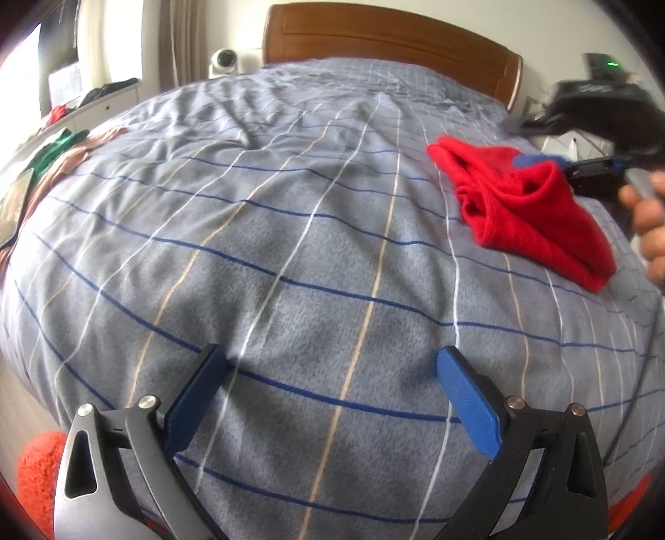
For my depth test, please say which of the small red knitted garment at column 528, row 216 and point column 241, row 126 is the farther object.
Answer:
point column 241, row 126
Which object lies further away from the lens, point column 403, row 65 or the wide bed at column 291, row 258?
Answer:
point column 403, row 65
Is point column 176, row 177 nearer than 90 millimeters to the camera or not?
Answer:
No.
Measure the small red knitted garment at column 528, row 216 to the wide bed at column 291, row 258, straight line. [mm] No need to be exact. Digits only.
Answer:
189
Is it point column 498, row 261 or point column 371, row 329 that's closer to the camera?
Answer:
point column 371, row 329
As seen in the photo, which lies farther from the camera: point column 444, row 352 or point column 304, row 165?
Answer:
point column 304, row 165
